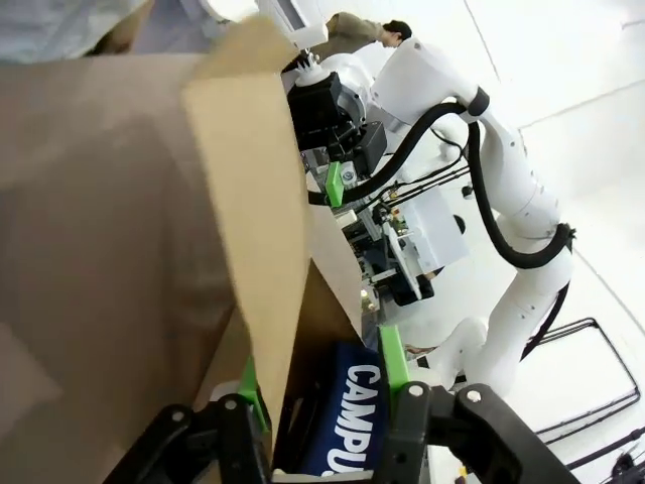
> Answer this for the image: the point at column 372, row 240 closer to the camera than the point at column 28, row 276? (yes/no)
no
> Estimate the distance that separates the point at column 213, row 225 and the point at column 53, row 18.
~25.9 centimetres
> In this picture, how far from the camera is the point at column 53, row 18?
~18.1 centimetres
